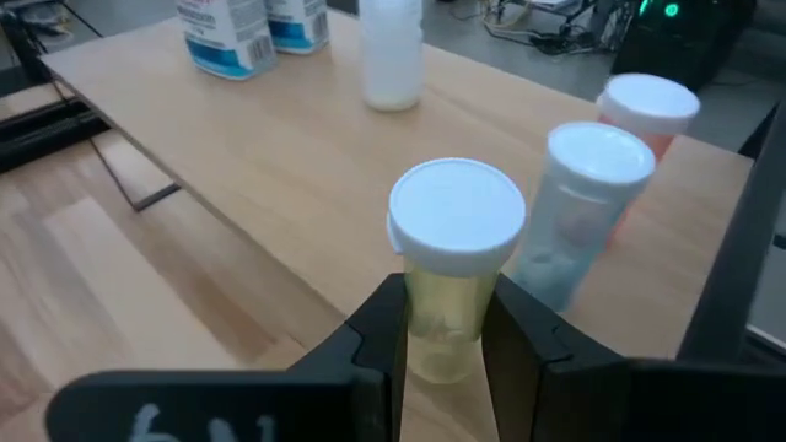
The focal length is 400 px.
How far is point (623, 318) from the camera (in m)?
0.135
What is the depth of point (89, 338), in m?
0.287
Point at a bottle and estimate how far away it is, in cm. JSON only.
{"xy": [227, 42], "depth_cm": 23.3}
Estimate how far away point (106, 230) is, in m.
0.360
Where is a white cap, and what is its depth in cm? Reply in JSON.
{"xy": [457, 214], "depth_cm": 7.5}
